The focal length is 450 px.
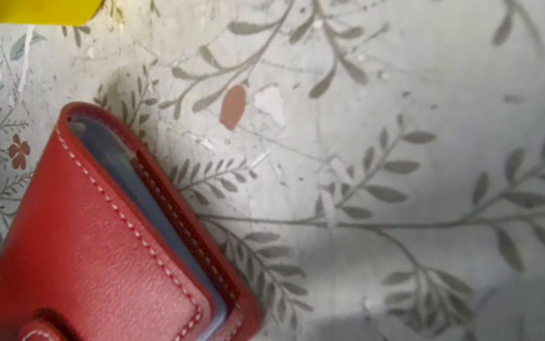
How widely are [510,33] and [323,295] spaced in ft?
0.197

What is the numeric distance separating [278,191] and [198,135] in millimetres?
28

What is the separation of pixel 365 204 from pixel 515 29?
4.0 centimetres

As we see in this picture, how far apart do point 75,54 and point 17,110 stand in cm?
4.1

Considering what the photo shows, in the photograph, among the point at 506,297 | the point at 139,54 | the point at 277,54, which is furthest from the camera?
the point at 139,54

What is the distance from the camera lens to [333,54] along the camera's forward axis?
102 mm

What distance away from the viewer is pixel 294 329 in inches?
4.30

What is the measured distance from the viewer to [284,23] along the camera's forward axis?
0.353 feet

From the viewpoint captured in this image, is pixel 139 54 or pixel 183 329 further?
pixel 139 54

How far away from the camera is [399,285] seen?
97mm

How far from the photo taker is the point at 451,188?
0.092m

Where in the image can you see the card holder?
(107,285)

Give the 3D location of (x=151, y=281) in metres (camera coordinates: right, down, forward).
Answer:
(-0.028, 0.024, 0.100)

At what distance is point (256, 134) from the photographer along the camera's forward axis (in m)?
0.112

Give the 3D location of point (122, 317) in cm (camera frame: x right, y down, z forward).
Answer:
(-3.7, 3.3, 10.4)

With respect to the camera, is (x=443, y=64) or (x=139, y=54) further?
(x=139, y=54)

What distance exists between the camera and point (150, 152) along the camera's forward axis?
0.128 m

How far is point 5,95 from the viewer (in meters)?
0.167
